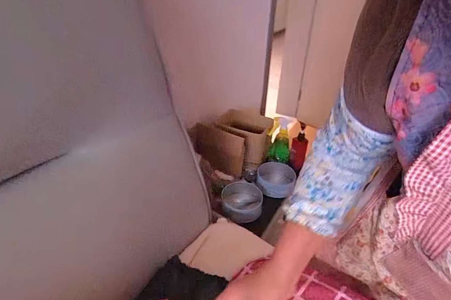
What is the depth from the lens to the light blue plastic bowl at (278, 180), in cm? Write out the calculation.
Edge pixels: (256, 180), (296, 180)
Physical size across the line of sight ≈ 14.5 cm
Size in pixels = 296 − 256 = 40 px
Focal length ≈ 270 px
Depth = focal length × physical size ÷ size in pixels = 270 × 14.5 ÷ 40 = 97.9 cm
